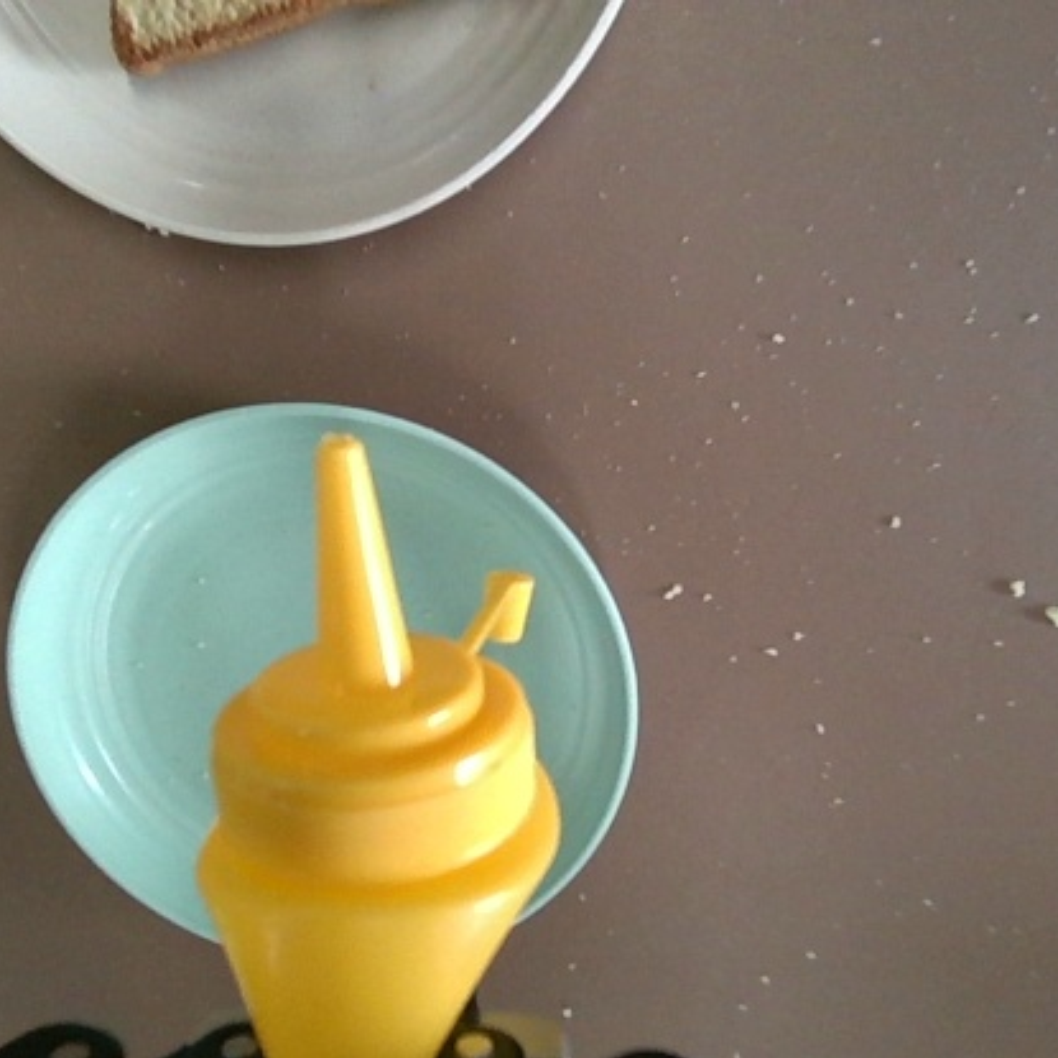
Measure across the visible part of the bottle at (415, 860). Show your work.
Actual size ≈ 3.7 cm
Edge pixels: (214, 785), (524, 902)
Apparent size = √((524 - 214)² + (902 - 785)²) = 331 px
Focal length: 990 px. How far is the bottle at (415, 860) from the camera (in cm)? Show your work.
Depth = focal length × actual size / apparent size = 990 × 3.7 / 331 = 11.1 cm
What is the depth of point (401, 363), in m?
0.293
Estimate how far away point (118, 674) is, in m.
0.330
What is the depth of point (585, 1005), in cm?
38.3
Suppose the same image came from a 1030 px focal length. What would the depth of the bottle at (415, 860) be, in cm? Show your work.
Depth = focal length × actual size / apparent size = 1030 × 3.7 / 331 = 11.5 cm
